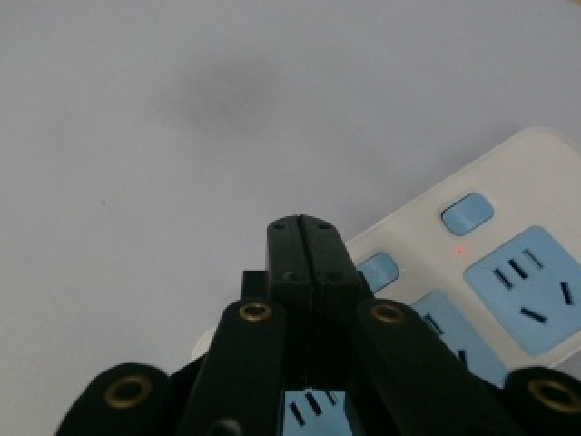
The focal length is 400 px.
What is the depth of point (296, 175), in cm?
19.1
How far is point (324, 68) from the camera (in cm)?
20.9
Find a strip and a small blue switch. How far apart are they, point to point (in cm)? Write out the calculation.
Strip: pixel (509, 226), depth: about 14.1 cm
Small blue switch: pixel (378, 269), depth: about 14.3 cm
Offset across the image: about 4.9 cm
Depth offset = 14.3 - 14.1 = 0.2 cm
Total distance = sqrt(offset across the image^2 + depth offset^2) = sqrt(4.9^2 + 0.2^2) = 4.9 cm
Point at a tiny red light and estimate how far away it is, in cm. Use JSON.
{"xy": [458, 249], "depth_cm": 14.0}
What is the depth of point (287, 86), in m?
0.209
